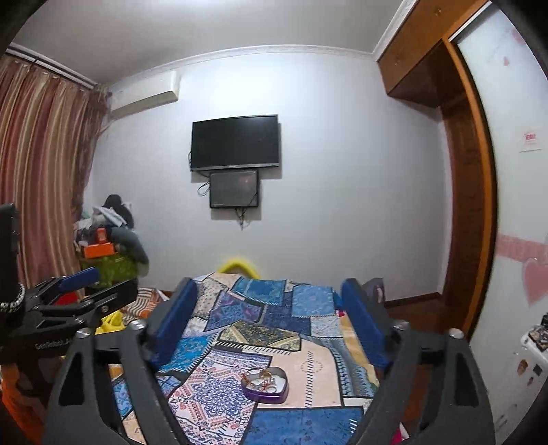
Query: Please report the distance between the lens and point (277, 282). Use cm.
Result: 112.0 cm
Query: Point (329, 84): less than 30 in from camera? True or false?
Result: False
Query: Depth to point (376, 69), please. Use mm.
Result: 1477 mm
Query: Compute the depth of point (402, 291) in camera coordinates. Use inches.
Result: 66.2 in
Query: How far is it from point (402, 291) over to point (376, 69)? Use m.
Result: 2.242 m
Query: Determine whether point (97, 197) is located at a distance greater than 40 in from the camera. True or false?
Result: True
